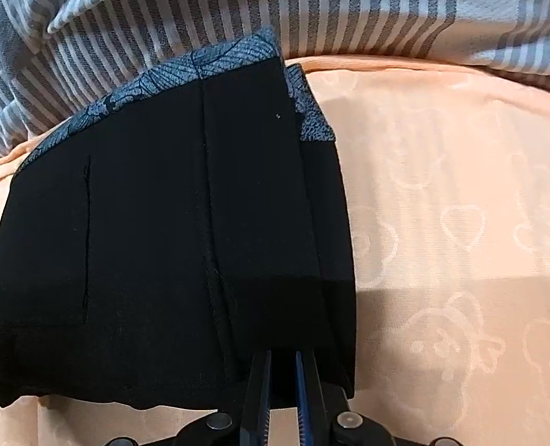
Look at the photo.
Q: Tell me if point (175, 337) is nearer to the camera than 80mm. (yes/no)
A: No.
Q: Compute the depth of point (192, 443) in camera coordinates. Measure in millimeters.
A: It's 60mm away.
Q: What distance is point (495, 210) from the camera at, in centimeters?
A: 17.5cm or so.
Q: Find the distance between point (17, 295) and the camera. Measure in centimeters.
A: 15.9cm, roughly.
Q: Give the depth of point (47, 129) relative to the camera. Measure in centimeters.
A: 27.4cm or so.
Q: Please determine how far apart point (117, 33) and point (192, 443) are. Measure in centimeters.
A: Approximately 26.4cm.
